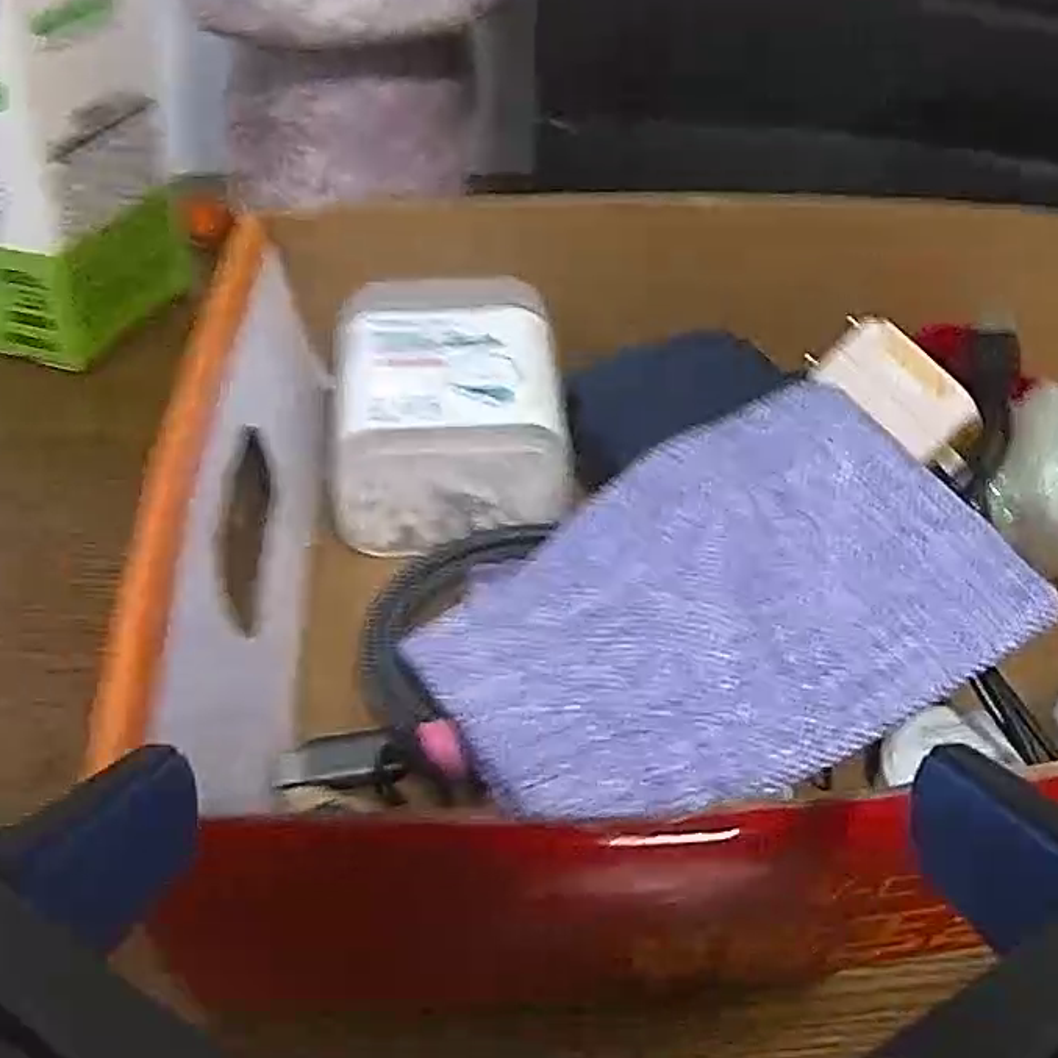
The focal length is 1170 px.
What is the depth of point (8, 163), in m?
0.343
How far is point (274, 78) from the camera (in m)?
0.429
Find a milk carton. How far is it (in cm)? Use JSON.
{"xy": [8, 33], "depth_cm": 31.3}
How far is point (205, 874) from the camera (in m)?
0.176
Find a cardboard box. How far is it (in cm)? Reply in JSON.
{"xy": [243, 361], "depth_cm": 29.6}
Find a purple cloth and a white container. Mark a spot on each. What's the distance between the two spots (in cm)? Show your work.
Purple cloth: pixel (727, 611), depth: about 25.7 cm
White container: pixel (446, 408), depth: about 30.9 cm
Difference across the image: about 8.2 cm
Depth difference = 30.9 - 25.7 = 5.2 cm
Straight-line distance = sqrt(difference across the image^2 + depth difference^2) = sqrt(8.2^2 + 5.2^2) = 9.7 cm
